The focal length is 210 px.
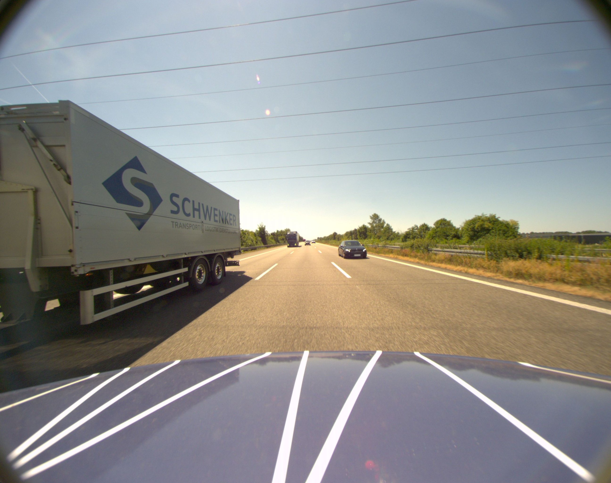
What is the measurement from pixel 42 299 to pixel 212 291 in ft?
13.4

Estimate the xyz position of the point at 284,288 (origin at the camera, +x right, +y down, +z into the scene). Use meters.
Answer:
(-0.78, 1.55, 7.56)

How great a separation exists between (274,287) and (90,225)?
5293 mm

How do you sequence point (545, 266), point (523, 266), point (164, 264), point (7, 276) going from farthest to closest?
1. point (523, 266)
2. point (545, 266)
3. point (164, 264)
4. point (7, 276)

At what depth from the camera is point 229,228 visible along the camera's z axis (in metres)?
9.00

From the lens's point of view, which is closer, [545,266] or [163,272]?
[163,272]

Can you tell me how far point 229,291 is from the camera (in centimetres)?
728

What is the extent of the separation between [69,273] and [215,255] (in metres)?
4.34

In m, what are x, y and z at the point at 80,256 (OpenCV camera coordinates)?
(-3.38, 0.19, 3.21)

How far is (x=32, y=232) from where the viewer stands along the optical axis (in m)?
3.20

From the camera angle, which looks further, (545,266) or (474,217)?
(474,217)

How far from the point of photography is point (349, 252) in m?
20.0

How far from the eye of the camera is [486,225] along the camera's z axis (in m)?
35.9

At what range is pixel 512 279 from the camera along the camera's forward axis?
7713 millimetres

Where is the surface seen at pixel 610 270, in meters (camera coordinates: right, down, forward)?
(7.94, 0.69, 5.61)

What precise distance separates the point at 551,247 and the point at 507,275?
1.78 metres

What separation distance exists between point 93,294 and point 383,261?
563 inches

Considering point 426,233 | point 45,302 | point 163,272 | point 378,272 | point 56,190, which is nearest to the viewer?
point 56,190

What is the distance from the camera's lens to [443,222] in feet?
165

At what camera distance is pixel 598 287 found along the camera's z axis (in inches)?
233

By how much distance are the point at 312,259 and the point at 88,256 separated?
15.0 meters

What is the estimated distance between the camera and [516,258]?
819 cm

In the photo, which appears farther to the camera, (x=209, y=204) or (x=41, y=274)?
(x=209, y=204)
